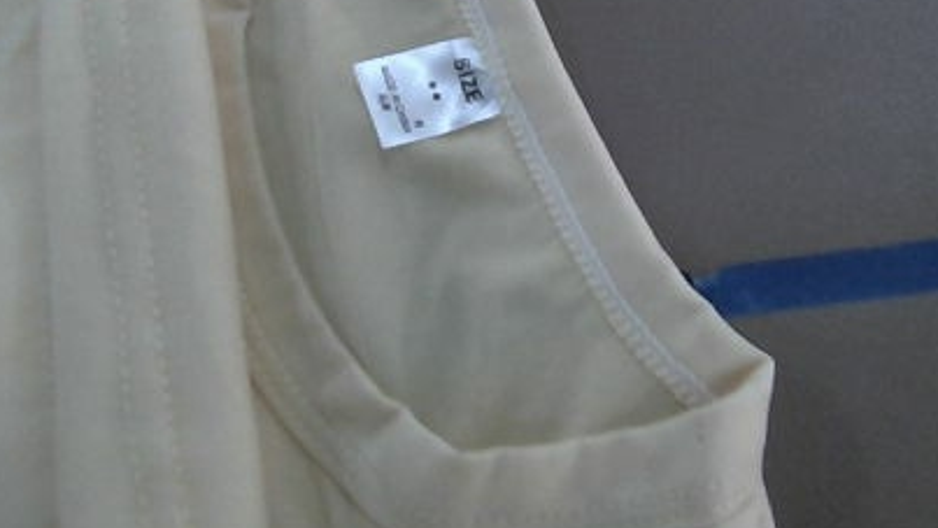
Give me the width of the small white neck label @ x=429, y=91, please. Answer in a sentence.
The real width of the small white neck label @ x=429, y=91 is roughly 2.5 cm.
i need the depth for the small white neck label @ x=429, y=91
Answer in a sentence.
The distance from the camera to the small white neck label @ x=429, y=91 is 22.2 cm.
